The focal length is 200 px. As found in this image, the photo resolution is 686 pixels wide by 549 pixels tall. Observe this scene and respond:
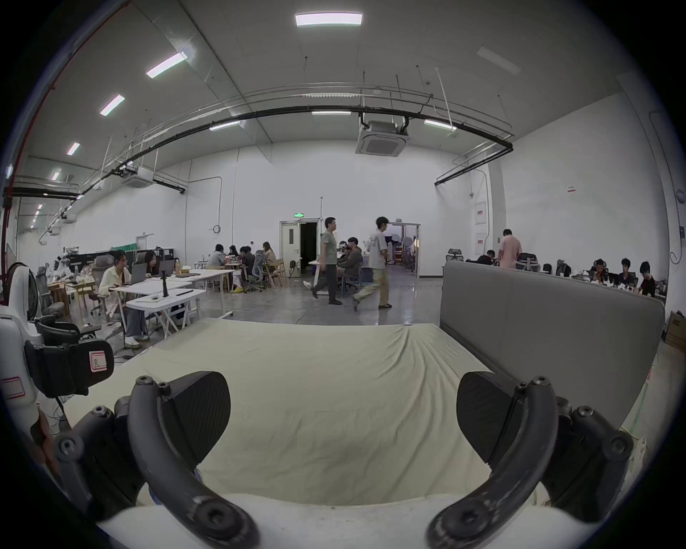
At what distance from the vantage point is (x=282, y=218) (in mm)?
7133

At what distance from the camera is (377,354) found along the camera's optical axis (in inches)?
42.11

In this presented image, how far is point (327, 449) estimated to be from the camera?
1.512 feet

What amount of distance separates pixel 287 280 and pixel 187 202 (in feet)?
19.919

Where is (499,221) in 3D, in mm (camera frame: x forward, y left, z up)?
(6008, -5890, 2006)

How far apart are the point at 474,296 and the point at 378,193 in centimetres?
682.5

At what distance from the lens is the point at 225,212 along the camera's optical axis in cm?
702.7

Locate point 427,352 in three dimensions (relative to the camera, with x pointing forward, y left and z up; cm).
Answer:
(106.1, -48.9, -45.0)

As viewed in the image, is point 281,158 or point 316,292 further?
point 281,158

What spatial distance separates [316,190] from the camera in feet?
23.070

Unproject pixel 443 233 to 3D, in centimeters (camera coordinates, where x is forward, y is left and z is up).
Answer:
(726.9, -396.1, 161.8)

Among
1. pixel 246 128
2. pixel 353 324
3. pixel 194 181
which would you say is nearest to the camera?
pixel 353 324

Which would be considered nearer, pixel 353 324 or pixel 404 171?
pixel 353 324

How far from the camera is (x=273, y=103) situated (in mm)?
4116

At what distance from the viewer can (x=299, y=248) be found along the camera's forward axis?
23.948 ft

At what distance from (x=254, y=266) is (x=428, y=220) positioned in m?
6.298

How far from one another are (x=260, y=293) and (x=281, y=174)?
4817 millimetres

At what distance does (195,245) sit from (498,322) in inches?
378.15

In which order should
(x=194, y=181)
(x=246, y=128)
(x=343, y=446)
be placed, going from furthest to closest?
(x=194, y=181), (x=246, y=128), (x=343, y=446)

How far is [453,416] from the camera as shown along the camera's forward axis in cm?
54.8

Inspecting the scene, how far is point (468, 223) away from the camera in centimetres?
717.7

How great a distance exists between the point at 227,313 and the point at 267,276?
273.1 centimetres

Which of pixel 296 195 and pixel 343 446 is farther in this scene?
pixel 296 195
